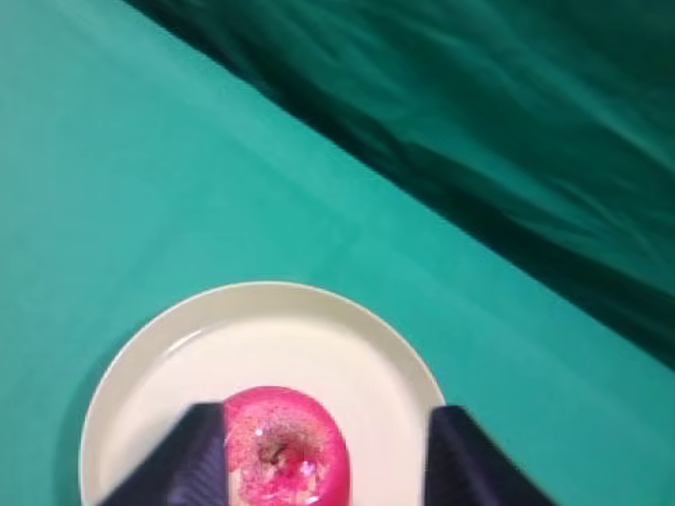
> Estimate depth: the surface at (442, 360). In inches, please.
16.1 inches
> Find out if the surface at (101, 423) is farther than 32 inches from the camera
no
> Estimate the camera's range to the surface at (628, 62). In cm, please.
37.3 centimetres
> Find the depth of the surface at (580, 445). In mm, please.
396 millimetres
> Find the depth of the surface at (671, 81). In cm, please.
36.6 centimetres
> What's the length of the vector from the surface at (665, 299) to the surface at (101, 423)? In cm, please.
35.2 centimetres
